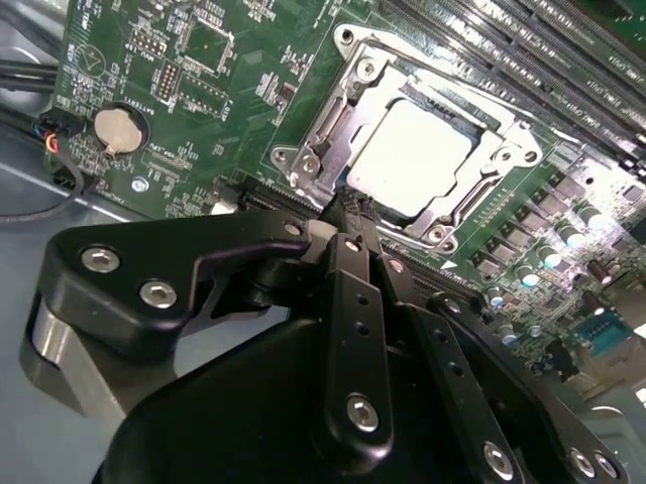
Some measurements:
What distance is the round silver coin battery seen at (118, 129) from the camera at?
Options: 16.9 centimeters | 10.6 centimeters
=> 16.9 centimeters
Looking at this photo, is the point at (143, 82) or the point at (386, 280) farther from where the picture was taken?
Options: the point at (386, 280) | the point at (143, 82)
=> the point at (143, 82)
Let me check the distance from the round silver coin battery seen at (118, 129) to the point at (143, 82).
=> 2.3 centimeters
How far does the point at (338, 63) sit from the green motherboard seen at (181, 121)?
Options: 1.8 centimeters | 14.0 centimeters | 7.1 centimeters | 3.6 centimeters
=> 7.1 centimeters
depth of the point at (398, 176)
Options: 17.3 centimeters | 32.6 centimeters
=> 17.3 centimeters
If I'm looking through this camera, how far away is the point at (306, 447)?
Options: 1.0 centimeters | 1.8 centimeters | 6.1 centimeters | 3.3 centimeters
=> 6.1 centimeters
